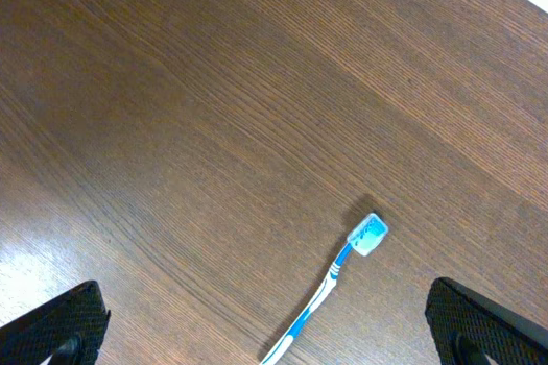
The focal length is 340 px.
Where along the depth axis is the toothbrush, counting from the camera? In cm, please.
31.6 cm.
What's the sideways correction so the jaws line up with the toothbrush? In cm, please.
8.9 cm to the right.
